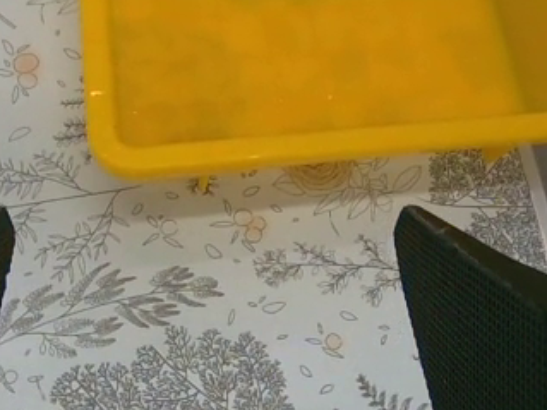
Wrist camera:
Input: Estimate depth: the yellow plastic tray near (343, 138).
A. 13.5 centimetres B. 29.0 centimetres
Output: B. 29.0 centimetres
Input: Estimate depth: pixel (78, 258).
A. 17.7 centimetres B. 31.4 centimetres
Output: B. 31.4 centimetres
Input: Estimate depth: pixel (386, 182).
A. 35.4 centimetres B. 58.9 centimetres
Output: A. 35.4 centimetres
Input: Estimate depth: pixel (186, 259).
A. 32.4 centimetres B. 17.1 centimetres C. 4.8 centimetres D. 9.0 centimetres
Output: A. 32.4 centimetres
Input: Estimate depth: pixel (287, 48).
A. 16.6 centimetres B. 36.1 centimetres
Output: B. 36.1 centimetres
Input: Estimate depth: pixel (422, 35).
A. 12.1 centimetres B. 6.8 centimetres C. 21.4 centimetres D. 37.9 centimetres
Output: D. 37.9 centimetres
